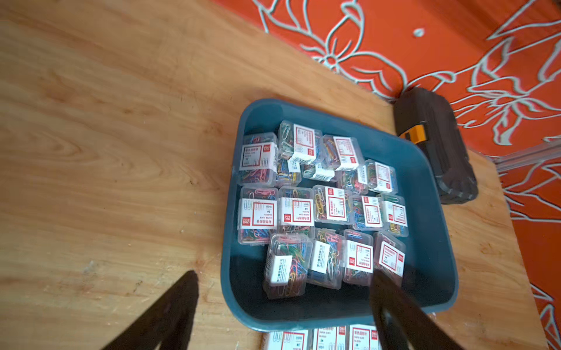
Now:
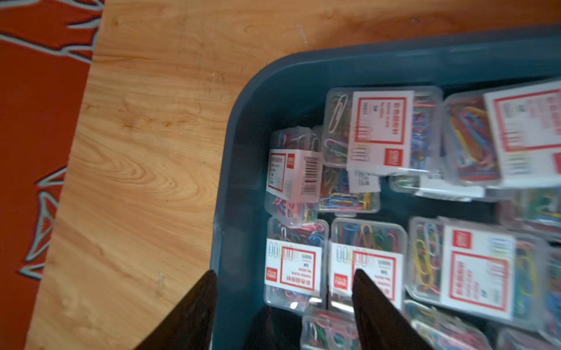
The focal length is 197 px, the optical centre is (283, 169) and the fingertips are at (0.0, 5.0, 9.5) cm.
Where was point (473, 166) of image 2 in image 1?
[331, 161]
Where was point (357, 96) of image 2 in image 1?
[295, 126]
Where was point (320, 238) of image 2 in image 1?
[274, 197]
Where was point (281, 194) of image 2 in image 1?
[258, 167]
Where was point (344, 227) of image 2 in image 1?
[285, 191]
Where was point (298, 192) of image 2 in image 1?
[272, 164]
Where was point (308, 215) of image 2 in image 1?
[272, 181]
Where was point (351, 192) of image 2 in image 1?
[289, 171]
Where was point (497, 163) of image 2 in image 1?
[338, 159]
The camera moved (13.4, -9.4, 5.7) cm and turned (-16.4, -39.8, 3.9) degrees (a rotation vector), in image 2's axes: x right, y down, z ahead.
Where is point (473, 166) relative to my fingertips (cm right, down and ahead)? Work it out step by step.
In image 1: (331, 161)
Lens distortion: small
With the camera's turn undone = (331, 161) rotated by (16.4, 39.8, -3.9) degrees = (562, 60)
Parallax in y = 60 − 166 = -106 px
Pixels from centre = 60 − 169 = -109 px
Depth = (focal length × move down − pixels from centre × move ahead) / parallax = (197 × (-9.4) − (-109) × 5.7) / (-106) = (-1851.8 − (-621.3)) / (-106) = -1230.5 / (-106) = 11.6 cm
Right of the camera = (x − centre x) × depth / focal length = (473 − 283) × 11.6 / 197 = 11.2 cm
Down from the camera = (y − centre y) × depth / focal length = (166 − 169) × 11.6 / 197 = -0.2 cm
From the fingertips = (right, down, depth) − fingertips = (11.2, -0.2, 11.6) − (0.0, 5.0, 9.5) = (11.2, -5.2, 2.1) cm
Would the fingertips close on that exact spot? no
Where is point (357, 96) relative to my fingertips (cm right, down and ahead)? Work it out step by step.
In image 1: (295, 126)
Lens distortion: small
With the camera's turn undone = (295, 126) rotated by (16.4, 39.8, -3.9) degrees = (478, 18)
Parallax in x = 478 − 357 = 121 px
Pixels from centre = 478 − 283 = 195 px
Depth = (focal length × move right − pixels from centre × move ahead) / parallax = (197 × 13.4 − 195 × 5.7) / 121 = (2639.8 − 1111.5) / 121 = 1528.3 / 121 = 12.6 cm
Right of the camera ≈ 4.7 cm
Down from the camera ≈ -4.4 cm
From the fingertips = (right, down, depth) − fingertips = (4.7, -4.4, 12.6) − (0.0, 5.0, 9.5) = (4.7, -9.4, 3.1) cm
Would the fingertips close on that exact spot? no
